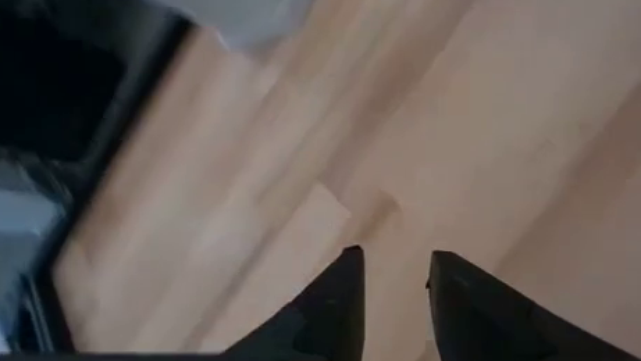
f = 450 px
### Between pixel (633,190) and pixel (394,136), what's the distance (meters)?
0.135 m

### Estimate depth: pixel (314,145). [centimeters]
32.3 cm

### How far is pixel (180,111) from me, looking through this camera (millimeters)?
445 mm

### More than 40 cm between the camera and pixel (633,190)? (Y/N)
N

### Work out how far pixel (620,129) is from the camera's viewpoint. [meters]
0.200 m

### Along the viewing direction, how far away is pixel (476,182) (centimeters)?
24.1 cm

